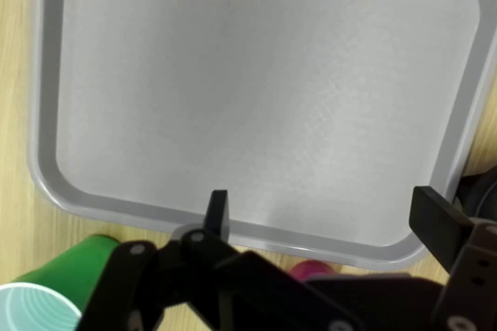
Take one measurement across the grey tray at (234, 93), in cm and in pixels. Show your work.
Physical size ≈ 41.6 cm
Edge pixels: (31, 135), (473, 135)
Size in pixels = 473 - 31 = 442 px
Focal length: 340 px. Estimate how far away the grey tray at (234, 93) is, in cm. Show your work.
Depth = focal length * physical size / size in pixels = 340 * 41.6 / 442 = 32.0 cm
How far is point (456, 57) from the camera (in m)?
0.314
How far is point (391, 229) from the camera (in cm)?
35.4
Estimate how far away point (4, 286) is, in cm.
24.5
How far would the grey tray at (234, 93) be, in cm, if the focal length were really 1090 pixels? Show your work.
Depth = focal length * physical size / size in pixels = 1090 * 41.6 / 442 = 102.6 cm
